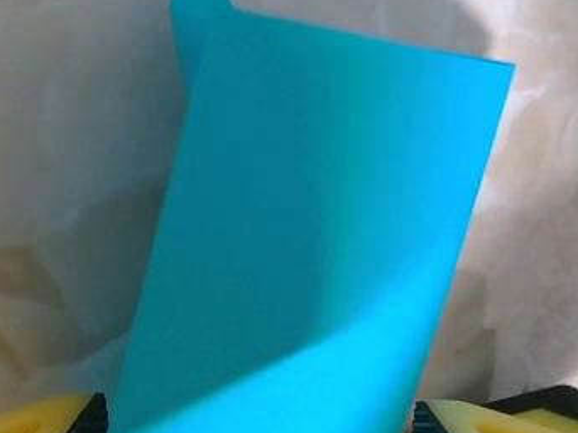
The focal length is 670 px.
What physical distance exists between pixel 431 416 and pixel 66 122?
61 millimetres

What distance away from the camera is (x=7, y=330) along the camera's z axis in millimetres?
89

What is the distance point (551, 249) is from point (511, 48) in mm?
70

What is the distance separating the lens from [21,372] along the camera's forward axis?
9.3 cm

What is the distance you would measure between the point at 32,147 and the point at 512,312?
146 mm

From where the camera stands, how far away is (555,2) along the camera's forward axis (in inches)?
5.89

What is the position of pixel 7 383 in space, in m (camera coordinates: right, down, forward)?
(-0.039, 0.023, 0.092)

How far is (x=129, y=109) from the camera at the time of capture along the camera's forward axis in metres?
0.090

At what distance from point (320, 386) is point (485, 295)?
0.072 meters

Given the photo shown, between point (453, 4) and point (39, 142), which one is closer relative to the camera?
point (39, 142)

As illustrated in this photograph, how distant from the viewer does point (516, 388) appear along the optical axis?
0.678ft

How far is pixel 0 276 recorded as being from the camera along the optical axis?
0.086 metres

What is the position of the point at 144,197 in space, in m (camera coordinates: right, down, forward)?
(-0.021, -0.003, 0.096)

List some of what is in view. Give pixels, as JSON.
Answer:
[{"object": "sheet", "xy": [301, 283]}]

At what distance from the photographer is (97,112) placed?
0.284ft

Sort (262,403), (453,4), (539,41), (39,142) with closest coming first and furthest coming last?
(39,142) → (262,403) → (453,4) → (539,41)

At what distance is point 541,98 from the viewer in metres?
0.160

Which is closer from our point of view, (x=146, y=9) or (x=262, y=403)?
(x=146, y=9)
